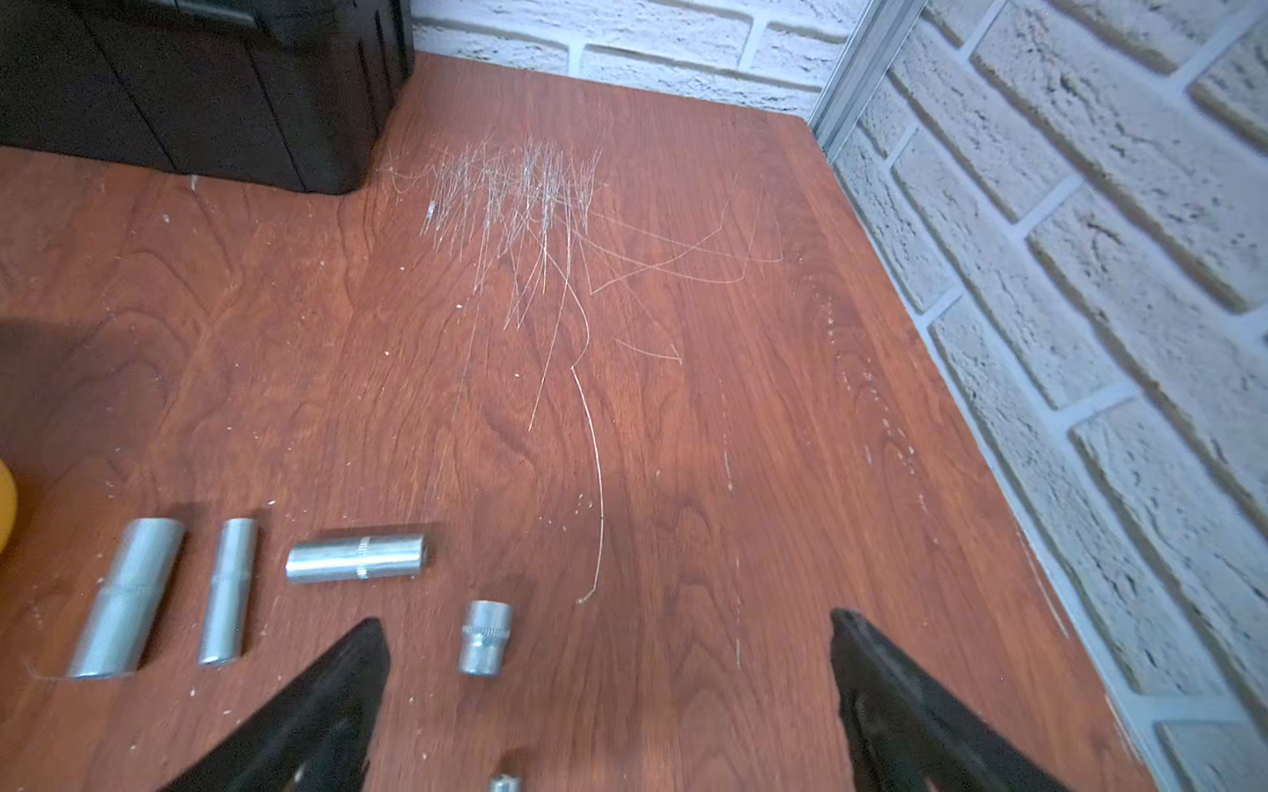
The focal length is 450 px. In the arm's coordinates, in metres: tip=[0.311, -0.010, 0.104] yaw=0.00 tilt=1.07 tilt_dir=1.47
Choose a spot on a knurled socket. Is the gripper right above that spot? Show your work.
Knurled socket: pixel (486, 631)
Spot straight below the gripper: (570, 676)
Gap right in the picture: about -0.033 m
Gap up in the picture: about 0.011 m
Picture right, in the arm's axes = (cos(yaw), sin(yaw)) = (cos(0.00), sin(0.00)) = (1.000, 0.000)
Picture up, in the arm's axes = (-sin(yaw), cos(yaw)) = (0.000, 1.000)
Move = gap right * picture right + gap up * picture up = -0.033 * (1.000, 0.000) + 0.011 * (0.000, 1.000) = (-0.033, 0.011) m
Goal = tip + move = (0.311, -0.010) + (-0.033, 0.011) = (0.278, 0.001) m
Distance to move = sqrt((-0.033)^2 + 0.011^2) = 0.035 m
Lined up (within 0.02 m)? 0.035 >= 0.02, so no
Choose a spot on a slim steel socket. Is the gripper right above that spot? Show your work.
Slim steel socket: pixel (121, 620)
Spot straight below the gripper: (570, 676)
Gap right in the picture: about -0.152 m
Gap up in the picture: about 0.010 m
Picture right, in the arm's axes = (cos(yaw), sin(yaw)) = (cos(0.00), sin(0.00)) = (1.000, 0.000)
Picture up, in the arm's axes = (-sin(yaw), cos(yaw)) = (0.000, 1.000)
Move = gap right * picture right + gap up * picture up = -0.152 * (1.000, 0.000) + 0.010 * (0.000, 1.000) = (-0.152, 0.010) m
Goal = tip + move = (0.311, -0.010) + (-0.152, 0.010) = (0.159, 0.000) m
Distance to move = sqrt((-0.152)^2 + 0.010^2) = 0.152 m
Lined up (within 0.02 m)? 0.152 >= 0.02, so no
